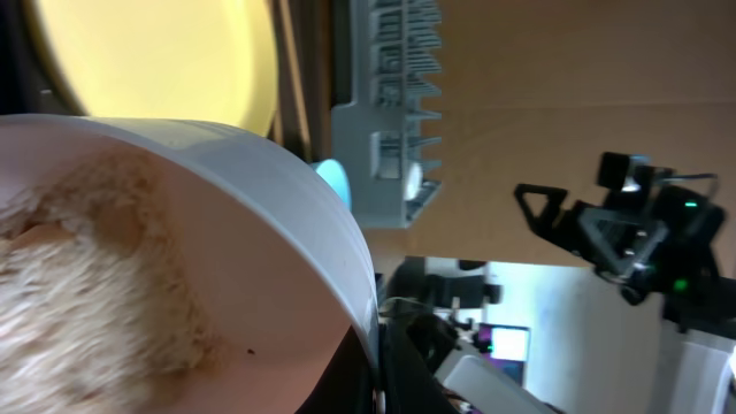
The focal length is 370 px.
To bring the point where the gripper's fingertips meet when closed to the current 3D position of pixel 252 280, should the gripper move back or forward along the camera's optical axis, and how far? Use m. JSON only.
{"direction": "forward", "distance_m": 0.043}

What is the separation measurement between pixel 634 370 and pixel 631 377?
5.9cm

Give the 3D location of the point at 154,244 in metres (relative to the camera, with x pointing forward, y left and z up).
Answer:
(0.133, 0.078, -0.013)

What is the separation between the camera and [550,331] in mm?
2775

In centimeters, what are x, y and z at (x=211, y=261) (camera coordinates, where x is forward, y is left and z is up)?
(13.8, 5.9, -2.0)

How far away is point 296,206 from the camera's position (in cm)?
8.1

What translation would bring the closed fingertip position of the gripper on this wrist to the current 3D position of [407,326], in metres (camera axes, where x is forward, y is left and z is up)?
(0.412, -0.051, -0.127)

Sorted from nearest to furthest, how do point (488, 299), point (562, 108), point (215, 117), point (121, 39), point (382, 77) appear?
point (121, 39)
point (215, 117)
point (382, 77)
point (562, 108)
point (488, 299)

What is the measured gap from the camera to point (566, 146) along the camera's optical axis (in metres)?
0.908

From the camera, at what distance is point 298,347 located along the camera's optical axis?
0.457 ft

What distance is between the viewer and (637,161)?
39.7 cm

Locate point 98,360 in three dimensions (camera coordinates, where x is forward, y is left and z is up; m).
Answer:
(0.123, 0.091, -0.051)

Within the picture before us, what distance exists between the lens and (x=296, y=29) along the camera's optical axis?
0.395 metres

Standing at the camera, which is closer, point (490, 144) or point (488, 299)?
point (490, 144)

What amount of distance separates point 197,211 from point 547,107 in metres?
0.947

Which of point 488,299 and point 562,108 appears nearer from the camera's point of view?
point 562,108

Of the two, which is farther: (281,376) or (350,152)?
(350,152)

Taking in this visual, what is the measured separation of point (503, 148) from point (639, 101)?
0.313 meters

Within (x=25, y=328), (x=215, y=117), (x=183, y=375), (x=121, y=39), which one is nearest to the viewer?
(x=25, y=328)

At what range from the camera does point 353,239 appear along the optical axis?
0.099 m

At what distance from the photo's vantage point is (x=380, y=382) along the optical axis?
68 mm

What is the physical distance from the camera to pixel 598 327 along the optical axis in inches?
105.94

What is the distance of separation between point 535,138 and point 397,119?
58.3 centimetres

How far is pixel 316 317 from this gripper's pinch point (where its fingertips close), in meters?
0.043

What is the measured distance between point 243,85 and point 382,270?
21.96 inches

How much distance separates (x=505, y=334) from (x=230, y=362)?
115.85 inches

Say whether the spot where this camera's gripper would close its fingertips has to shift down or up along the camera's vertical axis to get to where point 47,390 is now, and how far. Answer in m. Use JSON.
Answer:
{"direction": "down", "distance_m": 0.022}
